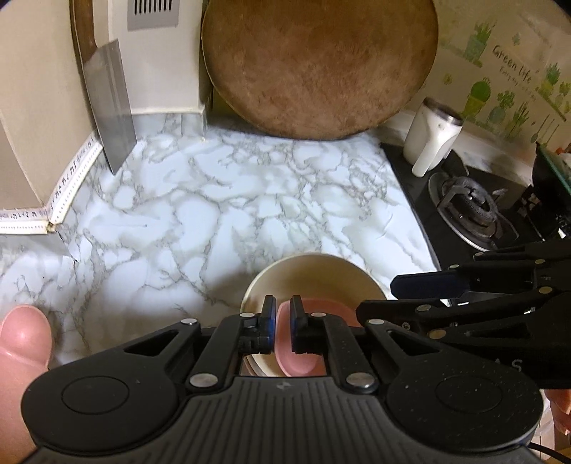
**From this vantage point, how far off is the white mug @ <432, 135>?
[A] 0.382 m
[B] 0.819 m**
[A]

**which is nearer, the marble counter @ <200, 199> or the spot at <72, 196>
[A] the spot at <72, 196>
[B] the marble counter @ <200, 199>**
[A]

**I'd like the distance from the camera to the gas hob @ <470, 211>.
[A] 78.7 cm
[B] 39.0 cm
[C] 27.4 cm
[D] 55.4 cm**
[B]

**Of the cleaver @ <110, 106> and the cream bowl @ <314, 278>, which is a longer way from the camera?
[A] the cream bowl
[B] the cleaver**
[B]

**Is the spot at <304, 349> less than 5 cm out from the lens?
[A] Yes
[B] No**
[B]

